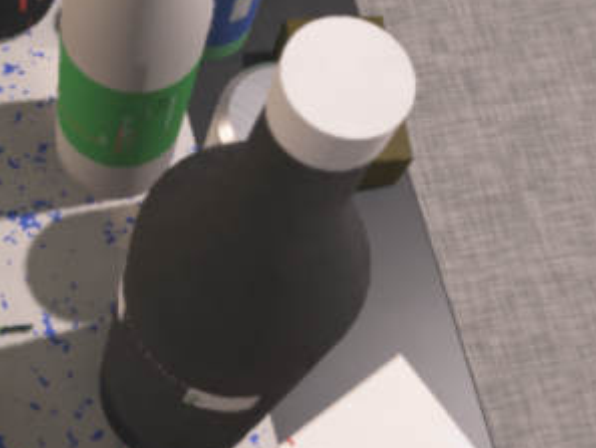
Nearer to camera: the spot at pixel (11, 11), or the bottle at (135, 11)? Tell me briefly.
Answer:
It looks like the bottle at (135, 11) is nearer.
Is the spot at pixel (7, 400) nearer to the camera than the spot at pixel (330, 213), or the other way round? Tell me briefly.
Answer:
The spot at pixel (330, 213) is closer.
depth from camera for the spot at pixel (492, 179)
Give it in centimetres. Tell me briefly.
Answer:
Somewhere near 150.7 centimeters.
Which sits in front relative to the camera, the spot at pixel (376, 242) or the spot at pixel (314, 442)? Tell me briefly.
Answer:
The spot at pixel (314, 442) is the nearer one.
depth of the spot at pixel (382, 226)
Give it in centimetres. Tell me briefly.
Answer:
I'd say 56.3 centimeters.
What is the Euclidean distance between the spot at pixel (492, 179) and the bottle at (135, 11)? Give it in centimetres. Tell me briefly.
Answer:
approx 116.1 centimeters
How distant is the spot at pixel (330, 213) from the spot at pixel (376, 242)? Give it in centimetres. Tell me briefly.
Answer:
Straight line: 28.6 centimeters.
